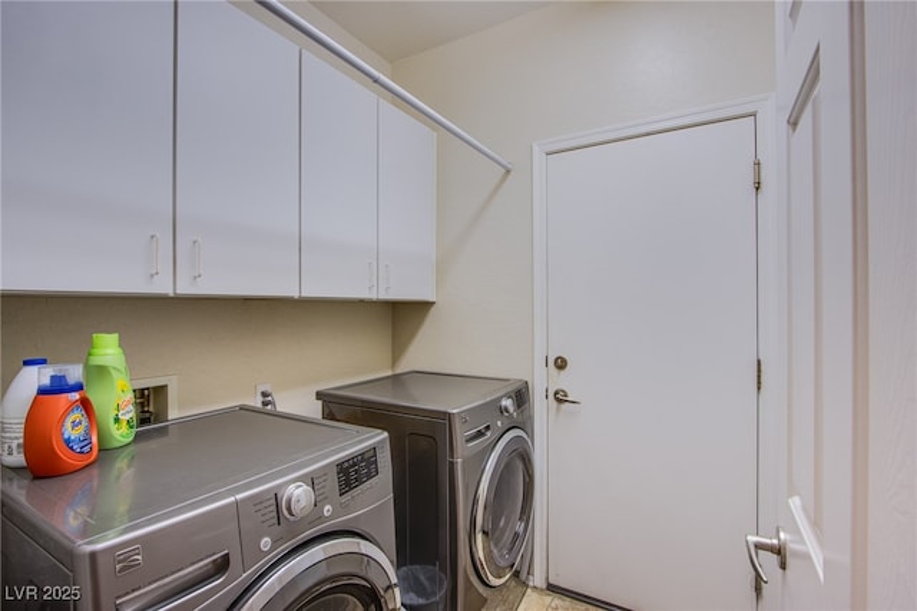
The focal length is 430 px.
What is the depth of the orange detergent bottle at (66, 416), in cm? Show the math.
Opposite edges: (61, 367), (61, 476)
Physical size ≈ 22.3 cm
Size in the image = 476 − 367 = 109 px
Depth = focal length × physical size / size in the image = 430 × 22.3 / 109 = 88.0 cm
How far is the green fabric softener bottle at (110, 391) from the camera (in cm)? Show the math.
Opposite edges: (95, 333), (121, 447)
Physical size ≈ 28.7 cm
Size in the image = √((121 − 95)² + (447 − 333)²) = 117 px
Depth = focal length × physical size / size in the image = 430 × 28.7 / 117 = 105.5 cm
